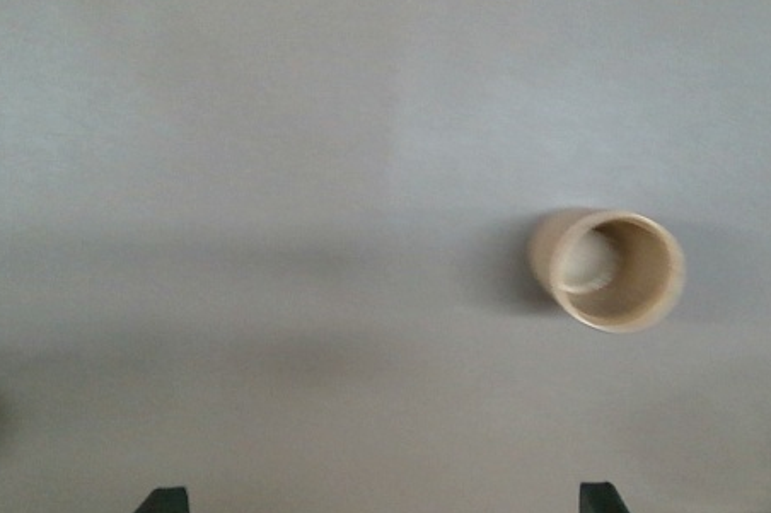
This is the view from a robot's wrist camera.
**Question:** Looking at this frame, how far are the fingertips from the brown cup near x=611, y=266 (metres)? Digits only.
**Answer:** 0.407

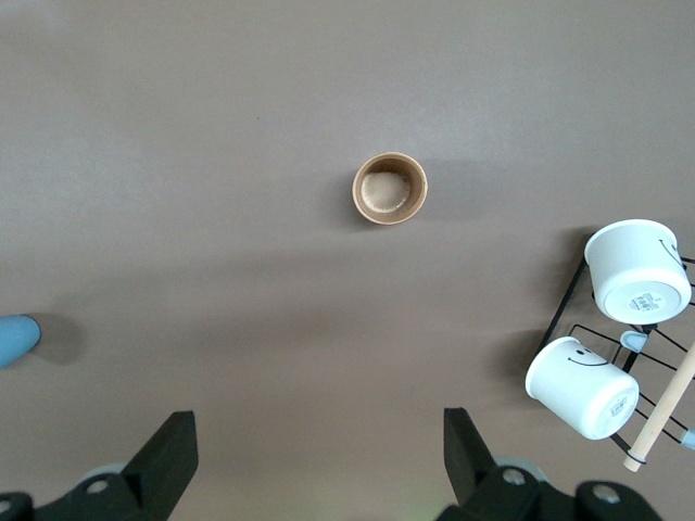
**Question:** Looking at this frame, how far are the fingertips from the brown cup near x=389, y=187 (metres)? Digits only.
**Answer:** 0.440

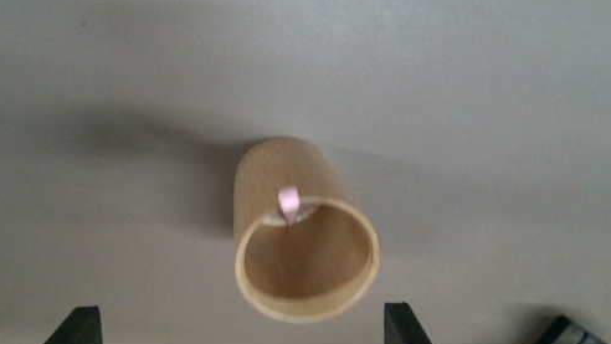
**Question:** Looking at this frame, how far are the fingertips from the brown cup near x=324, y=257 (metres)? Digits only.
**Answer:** 0.178

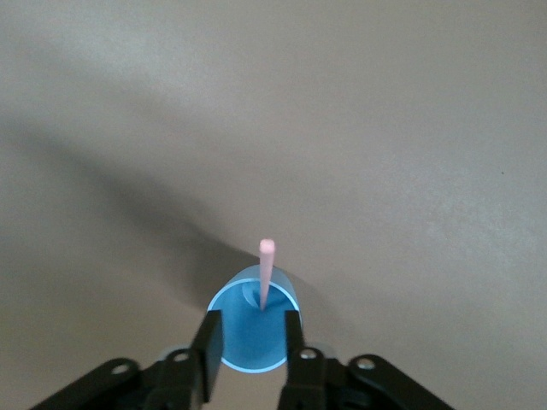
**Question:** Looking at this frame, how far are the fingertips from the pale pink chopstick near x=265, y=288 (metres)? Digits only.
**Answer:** 0.146

